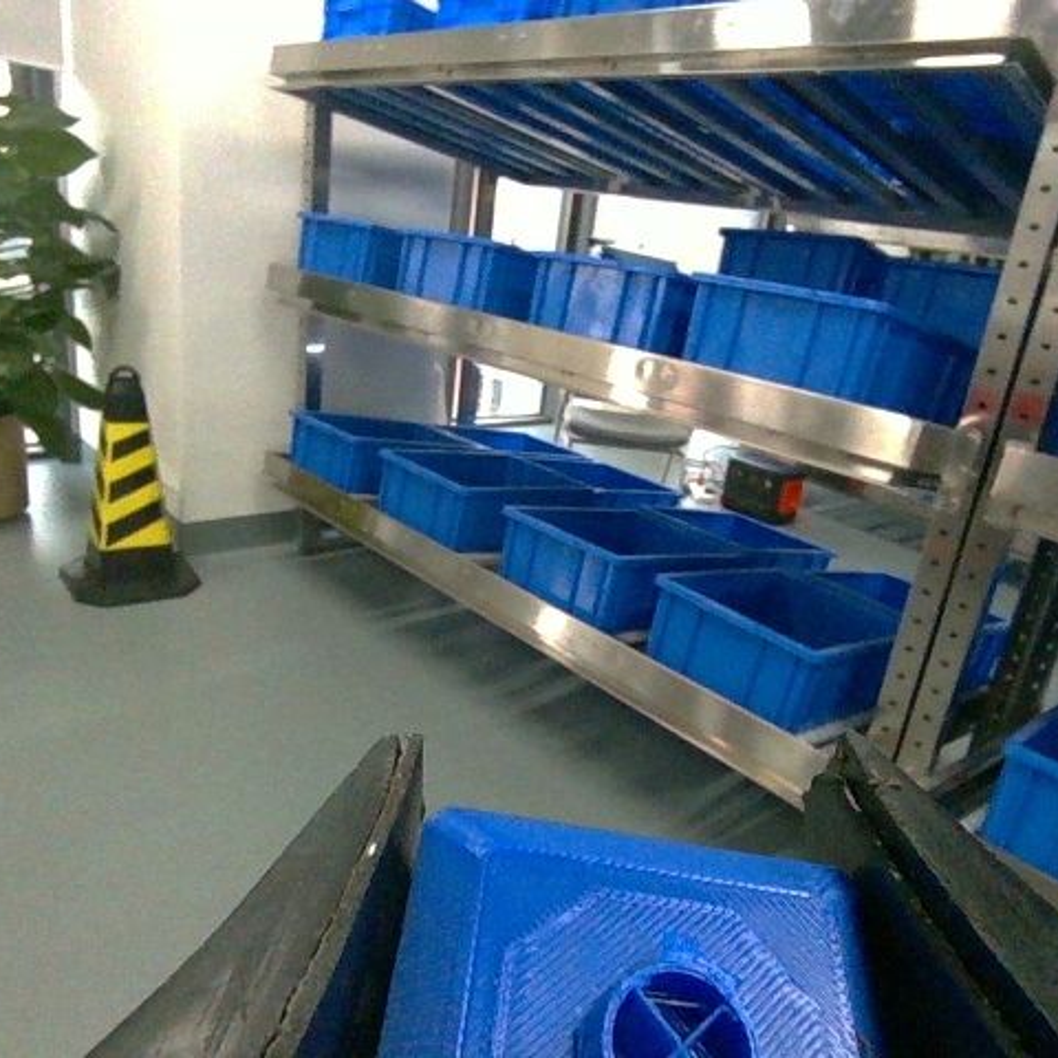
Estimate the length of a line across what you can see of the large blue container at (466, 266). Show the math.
True span ≈ 15.2 cm
Endpoints: (458, 306), (473, 237)
Apparent span = √((473 - 458)² + (306 - 237)²) = 71 px
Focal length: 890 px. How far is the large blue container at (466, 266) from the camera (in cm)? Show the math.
Depth = focal length × true span / apparent span = 890 × 15.2 / 71 = 190.5 cm
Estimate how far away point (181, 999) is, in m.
0.06
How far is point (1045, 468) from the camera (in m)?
1.16
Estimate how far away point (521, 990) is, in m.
0.07
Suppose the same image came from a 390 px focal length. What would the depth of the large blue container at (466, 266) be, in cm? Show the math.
Depth = focal length × true span / apparent span = 390 × 15.2 / 71 = 83.5 cm
